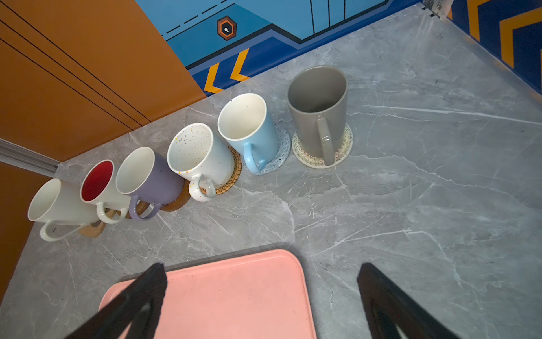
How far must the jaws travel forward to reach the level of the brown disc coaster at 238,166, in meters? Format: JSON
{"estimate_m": 0.282}
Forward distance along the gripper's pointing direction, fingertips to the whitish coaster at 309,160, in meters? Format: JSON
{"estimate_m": 0.243}
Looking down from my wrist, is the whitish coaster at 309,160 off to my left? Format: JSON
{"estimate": false}
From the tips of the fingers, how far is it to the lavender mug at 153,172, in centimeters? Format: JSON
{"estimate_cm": 30.4}
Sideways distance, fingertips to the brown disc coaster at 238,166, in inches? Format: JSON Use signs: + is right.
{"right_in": -2.0}
